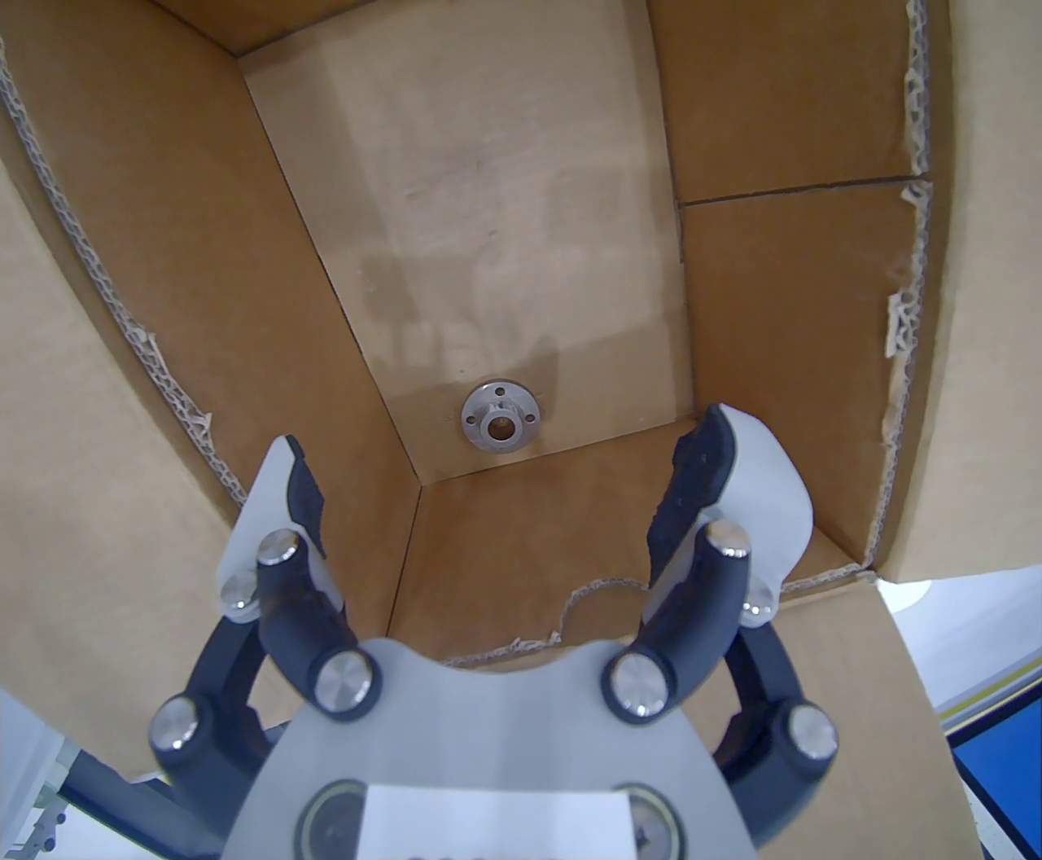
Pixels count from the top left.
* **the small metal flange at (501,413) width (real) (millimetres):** 56
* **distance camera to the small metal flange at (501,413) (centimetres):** 26.4
